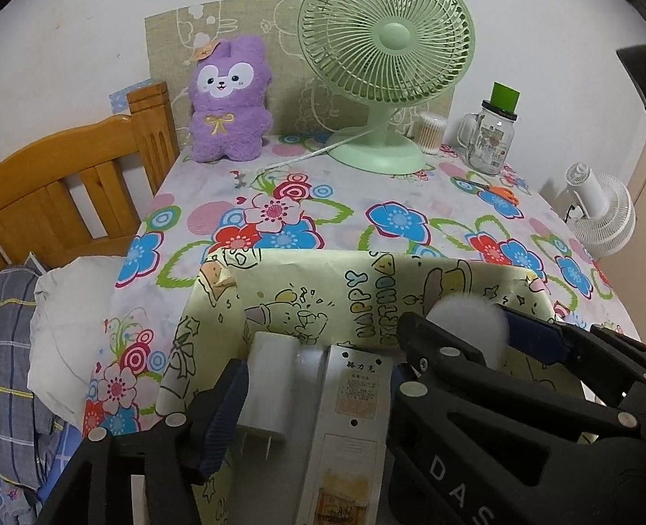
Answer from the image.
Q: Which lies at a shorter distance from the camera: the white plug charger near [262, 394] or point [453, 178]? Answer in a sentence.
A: The white plug charger near [262, 394] is the nearer one.
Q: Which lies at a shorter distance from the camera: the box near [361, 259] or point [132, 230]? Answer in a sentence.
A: The box near [361, 259] is the nearer one.
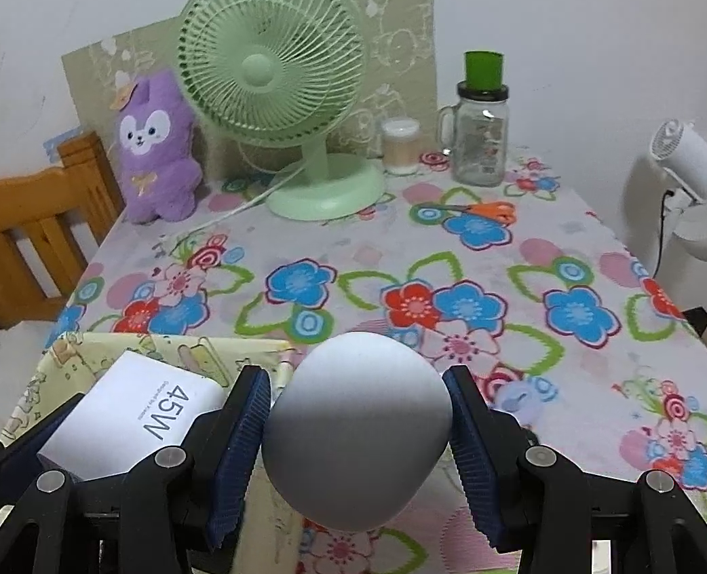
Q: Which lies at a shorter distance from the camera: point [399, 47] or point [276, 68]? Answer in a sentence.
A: Point [276, 68] is the nearer one.
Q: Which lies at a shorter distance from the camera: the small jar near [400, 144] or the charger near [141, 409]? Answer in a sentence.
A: The charger is the nearer one.
